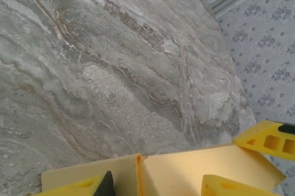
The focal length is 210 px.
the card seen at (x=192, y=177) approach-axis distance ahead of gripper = 1.1 centimetres.
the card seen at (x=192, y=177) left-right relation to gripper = Right.
